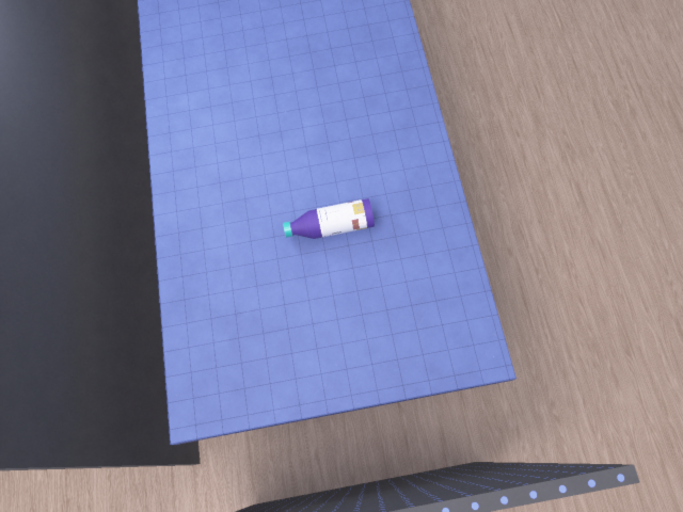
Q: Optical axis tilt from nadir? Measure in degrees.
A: 20
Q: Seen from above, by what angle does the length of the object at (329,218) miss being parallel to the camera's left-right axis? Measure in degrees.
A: 11
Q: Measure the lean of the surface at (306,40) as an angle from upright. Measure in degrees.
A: 90
